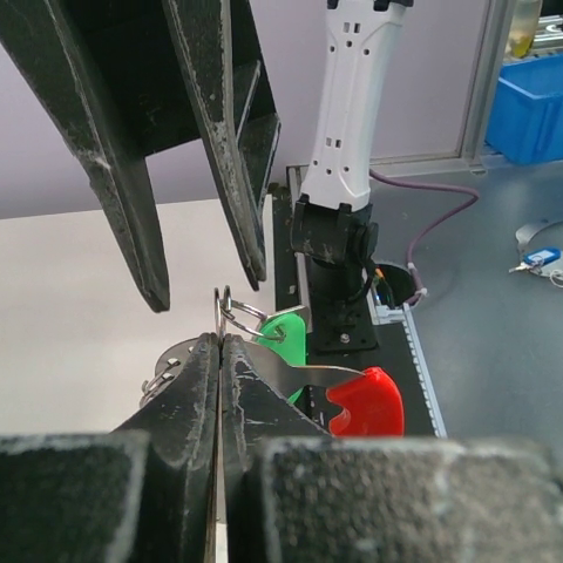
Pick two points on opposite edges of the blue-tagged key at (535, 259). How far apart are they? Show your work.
True size ≈ 5.8 cm
Opposite edges: (516, 266), (559, 251)
Size in pixels = √((559 − 516)² + (266 − 251)²) = 46 px
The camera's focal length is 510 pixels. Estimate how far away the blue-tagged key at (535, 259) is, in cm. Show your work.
Distance from the camera = focal length × true size ÷ size in pixels = 510 × 5.8 ÷ 46 = 64.3 cm
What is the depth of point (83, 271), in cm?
76.0
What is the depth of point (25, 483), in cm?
3.2
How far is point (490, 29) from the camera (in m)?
0.70
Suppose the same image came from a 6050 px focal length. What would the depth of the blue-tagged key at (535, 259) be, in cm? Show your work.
Distance from the camera = focal length × true size ÷ size in pixels = 6050 × 5.8 ÷ 46 = 762.8 cm
